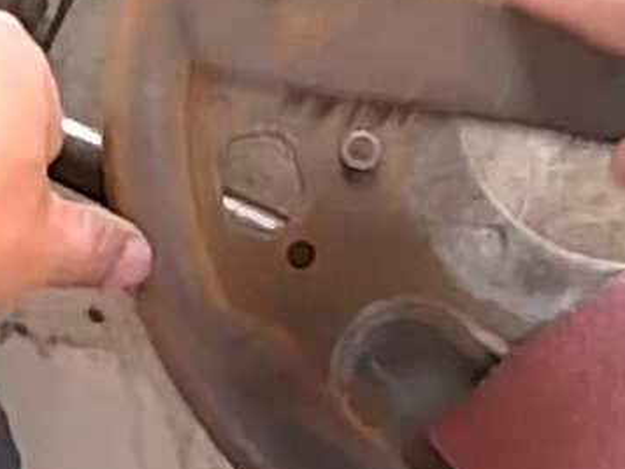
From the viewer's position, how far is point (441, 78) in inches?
13.97

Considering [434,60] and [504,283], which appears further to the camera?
[504,283]

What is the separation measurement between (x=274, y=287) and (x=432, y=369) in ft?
0.169

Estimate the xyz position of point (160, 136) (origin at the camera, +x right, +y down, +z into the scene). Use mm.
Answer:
(-45, -29, 401)

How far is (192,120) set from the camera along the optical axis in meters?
0.409

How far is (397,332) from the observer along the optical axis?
40.3cm

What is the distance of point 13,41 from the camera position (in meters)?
0.331

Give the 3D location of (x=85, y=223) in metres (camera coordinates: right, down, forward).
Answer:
(-0.061, -0.003, 0.360)

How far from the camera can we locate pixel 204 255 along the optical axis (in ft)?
1.316

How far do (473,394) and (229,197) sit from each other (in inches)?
3.60

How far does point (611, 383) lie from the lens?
388mm

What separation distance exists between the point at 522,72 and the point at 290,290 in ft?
0.324

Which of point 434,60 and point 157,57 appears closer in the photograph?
point 434,60

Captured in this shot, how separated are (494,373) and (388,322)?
3.3 centimetres

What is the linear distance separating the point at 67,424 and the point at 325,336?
1.210 feet

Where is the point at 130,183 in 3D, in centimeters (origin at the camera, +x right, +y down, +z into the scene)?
(-5.4, -1.5, 39.7)

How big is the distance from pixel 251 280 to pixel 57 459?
1.210ft

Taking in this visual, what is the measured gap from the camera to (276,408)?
388mm

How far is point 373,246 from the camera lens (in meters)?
0.407

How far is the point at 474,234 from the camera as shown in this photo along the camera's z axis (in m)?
0.407
